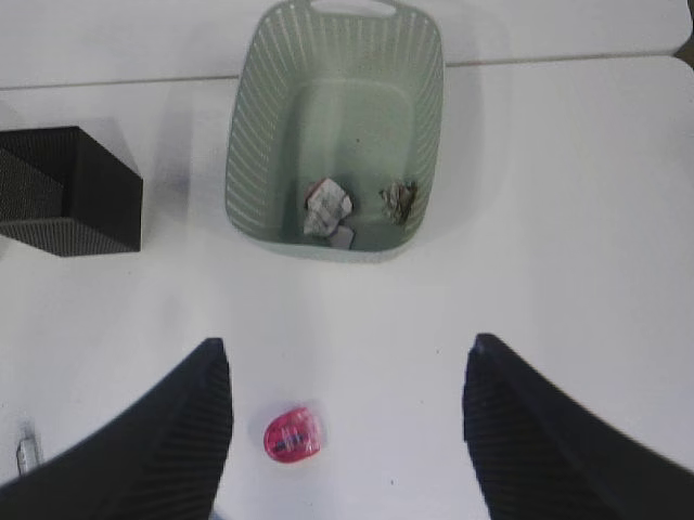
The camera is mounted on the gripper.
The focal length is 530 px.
Align with the smaller grey-brown wad at (x=399, y=200): left or right? right
Exercise: find the lateral displacement from the fingertips to the white printed wad at (x=328, y=209). Use metres. left 0.008m
Project the fingertip-to-smaller grey-brown wad at (x=399, y=200) vector onto the approach axis: how long is it? Use metres. 0.331m
how far ahead of the gripper tips is the white printed wad at (x=328, y=209) along its axis
Use metres. 0.316m
